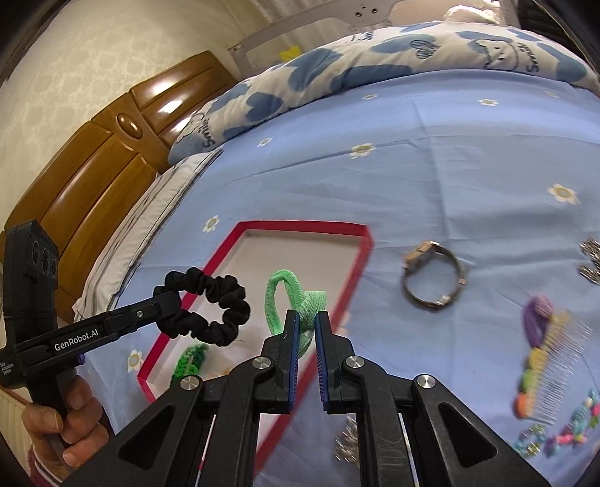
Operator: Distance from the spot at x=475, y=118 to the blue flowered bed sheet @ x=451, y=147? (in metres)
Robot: Straight line: 0.133 m.
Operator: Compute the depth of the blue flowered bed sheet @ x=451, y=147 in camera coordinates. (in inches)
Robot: About 11.0 in from the camera.
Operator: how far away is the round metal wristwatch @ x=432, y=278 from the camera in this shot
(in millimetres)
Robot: Roughly 188 mm from the viewpoint.
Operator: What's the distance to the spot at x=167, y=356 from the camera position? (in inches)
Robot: It's roughly 10.3 in from the lens.
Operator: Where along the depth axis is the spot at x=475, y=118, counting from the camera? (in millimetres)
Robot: The depth is 297 mm.
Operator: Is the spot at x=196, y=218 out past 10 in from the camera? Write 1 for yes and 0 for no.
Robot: 1
